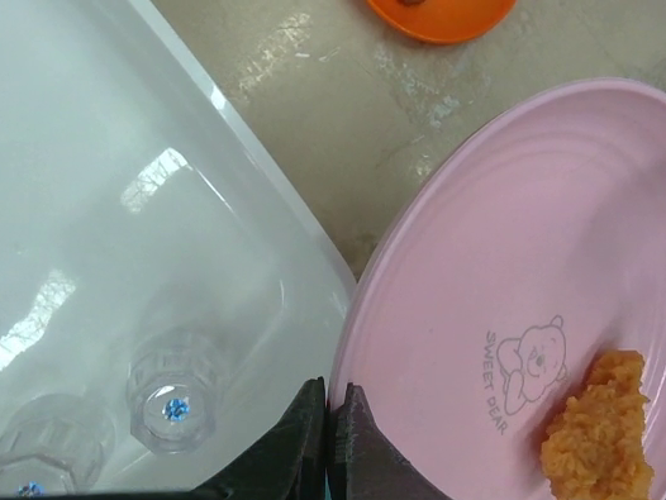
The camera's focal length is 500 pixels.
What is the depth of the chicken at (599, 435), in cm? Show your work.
True span ≈ 3.8 cm
Endpoints: (542, 441), (646, 431)
Span in the image = √((646 - 542)² + (441 - 431)²) = 104 px
Depth = focal length × true span / span in the image = 500 × 3.8 / 104 = 18.3 cm
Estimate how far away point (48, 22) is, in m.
0.275
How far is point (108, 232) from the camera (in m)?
0.305
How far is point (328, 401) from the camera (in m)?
0.123
